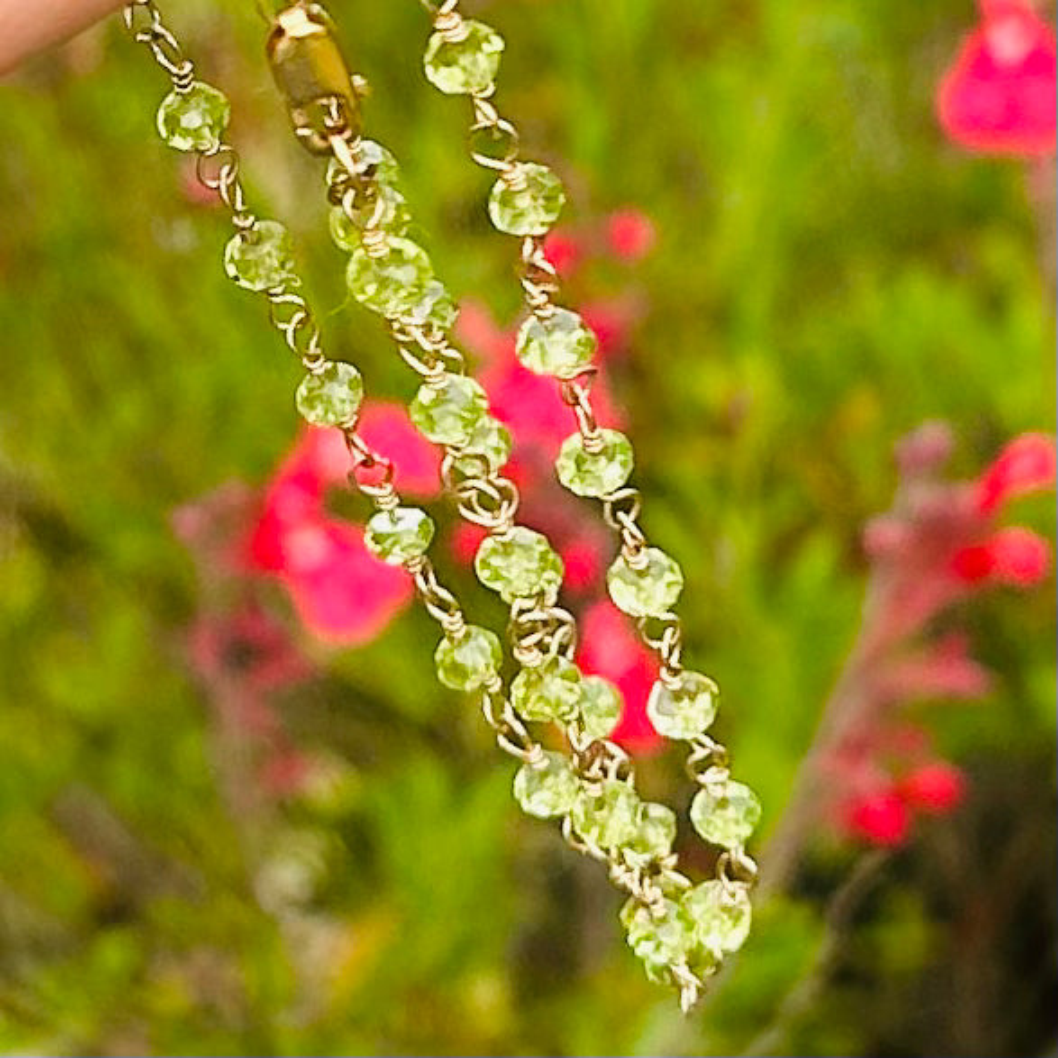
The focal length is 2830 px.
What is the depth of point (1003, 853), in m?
0.212
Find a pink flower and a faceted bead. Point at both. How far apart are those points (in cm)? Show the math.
Pink flower: pixel (620, 671), depth ≈ 18.1 cm
Faceted bead: pixel (519, 565), depth ≈ 13.1 cm
Difference in the image plane ≈ 1.0 cm
Depth difference = 18.1 − 13.1 = 5.0 cm
Distance = √(difference in the image plane² + depth difference²) = √(1.0² + 5.0²) = 5.1 cm
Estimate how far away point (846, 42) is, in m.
0.226
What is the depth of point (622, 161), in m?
0.224
